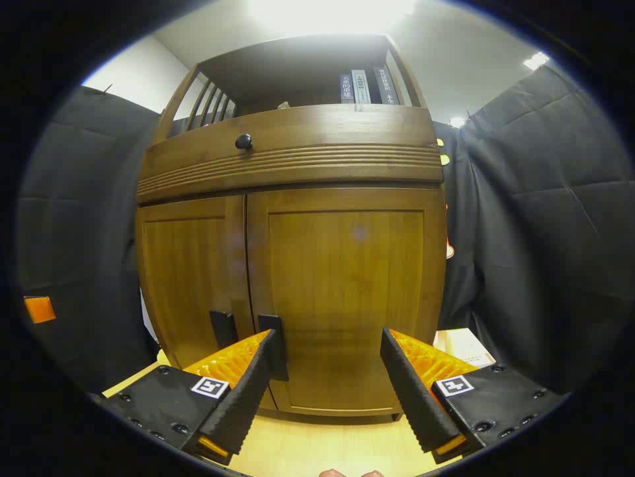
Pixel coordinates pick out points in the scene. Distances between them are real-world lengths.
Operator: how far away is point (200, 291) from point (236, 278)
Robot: about 85 mm
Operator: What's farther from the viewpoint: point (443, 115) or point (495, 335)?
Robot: point (443, 115)
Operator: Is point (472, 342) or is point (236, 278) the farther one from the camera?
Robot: point (472, 342)
